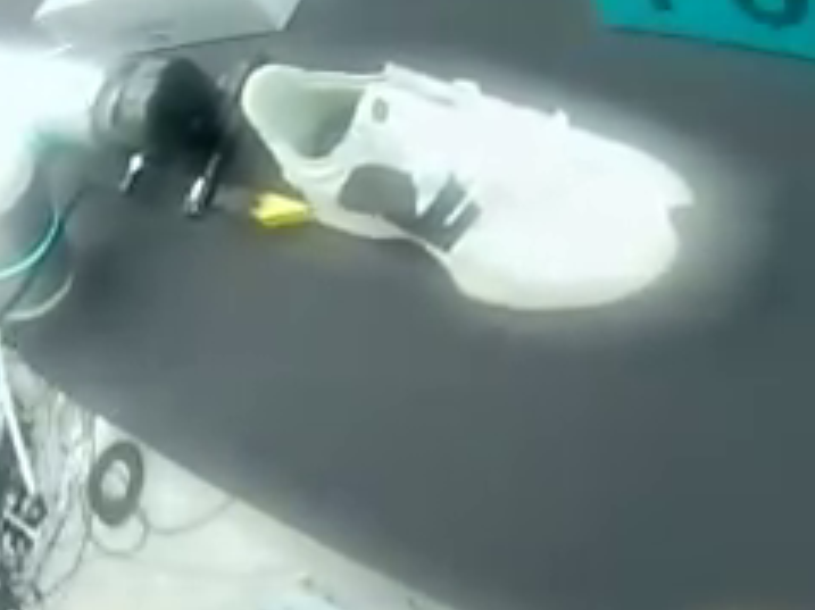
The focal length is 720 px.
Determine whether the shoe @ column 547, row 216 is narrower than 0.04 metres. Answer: No.
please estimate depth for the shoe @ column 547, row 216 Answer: Around 36.4 centimetres.
